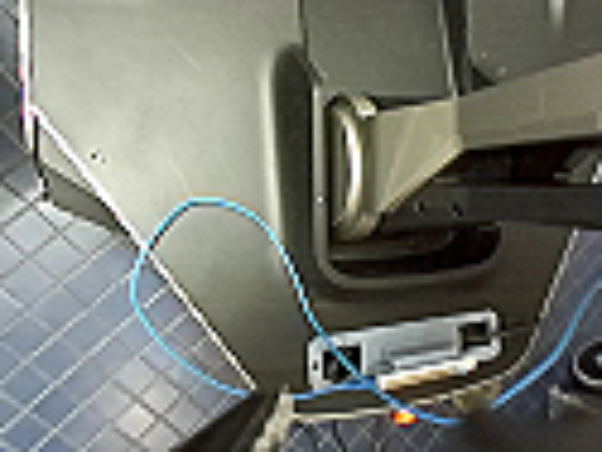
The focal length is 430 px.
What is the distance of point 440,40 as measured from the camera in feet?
1.635

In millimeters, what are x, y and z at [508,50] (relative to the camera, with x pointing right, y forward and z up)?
(244, 497, 207)

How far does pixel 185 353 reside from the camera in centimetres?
69.2

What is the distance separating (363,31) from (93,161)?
30.7cm

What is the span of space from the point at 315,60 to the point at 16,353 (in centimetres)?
56.9

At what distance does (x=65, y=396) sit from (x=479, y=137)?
0.680m

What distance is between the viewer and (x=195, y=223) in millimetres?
369

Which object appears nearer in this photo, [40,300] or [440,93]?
[440,93]

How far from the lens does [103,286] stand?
65.2 centimetres

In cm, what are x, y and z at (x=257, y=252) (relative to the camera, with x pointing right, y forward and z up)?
(-3.8, 38.4, -2.4)

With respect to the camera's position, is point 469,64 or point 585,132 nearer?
point 585,132

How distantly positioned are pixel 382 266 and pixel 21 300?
20.19 inches

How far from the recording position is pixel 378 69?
1.540 ft

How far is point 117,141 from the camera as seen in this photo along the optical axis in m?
0.357

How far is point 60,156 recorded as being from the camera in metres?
0.354

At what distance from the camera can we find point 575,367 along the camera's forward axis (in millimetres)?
907
